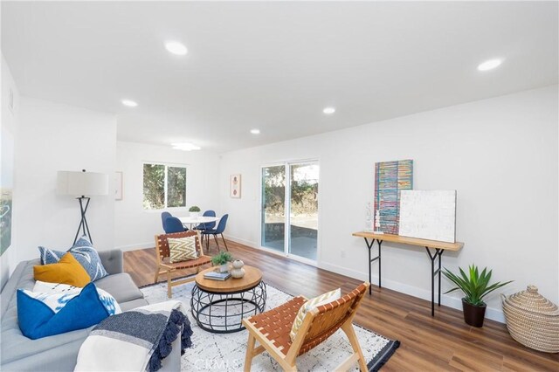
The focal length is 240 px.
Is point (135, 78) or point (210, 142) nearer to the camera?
point (135, 78)

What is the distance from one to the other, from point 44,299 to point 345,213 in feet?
12.2

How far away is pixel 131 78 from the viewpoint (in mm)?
2404

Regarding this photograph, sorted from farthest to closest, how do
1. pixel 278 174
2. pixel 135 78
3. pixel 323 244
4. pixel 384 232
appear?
pixel 278 174, pixel 323 244, pixel 384 232, pixel 135 78

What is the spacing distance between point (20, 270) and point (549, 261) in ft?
16.1

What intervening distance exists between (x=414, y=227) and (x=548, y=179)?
4.44 ft

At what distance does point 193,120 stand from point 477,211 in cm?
404

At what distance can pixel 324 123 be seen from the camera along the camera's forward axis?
3.93 m

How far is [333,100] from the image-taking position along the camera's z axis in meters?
2.94

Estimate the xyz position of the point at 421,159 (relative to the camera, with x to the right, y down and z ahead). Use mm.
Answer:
(1932, -363, 3322)

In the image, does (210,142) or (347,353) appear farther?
(210,142)

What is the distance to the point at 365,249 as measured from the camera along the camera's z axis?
152 inches

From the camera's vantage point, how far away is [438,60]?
2.02 metres

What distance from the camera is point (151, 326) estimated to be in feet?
4.37

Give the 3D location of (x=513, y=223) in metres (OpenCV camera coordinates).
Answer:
(2.51, 0.40, 2.63)

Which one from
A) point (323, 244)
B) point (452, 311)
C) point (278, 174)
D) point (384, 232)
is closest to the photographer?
point (452, 311)

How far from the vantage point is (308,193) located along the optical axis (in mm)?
4926

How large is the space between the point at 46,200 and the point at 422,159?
491 centimetres

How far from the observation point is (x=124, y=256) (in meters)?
5.05

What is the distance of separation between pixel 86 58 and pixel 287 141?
369cm

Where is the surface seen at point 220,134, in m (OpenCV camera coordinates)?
(-1.16, -1.00, 4.80)

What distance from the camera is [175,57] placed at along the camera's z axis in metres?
2.01

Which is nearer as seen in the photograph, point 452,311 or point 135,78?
point 135,78
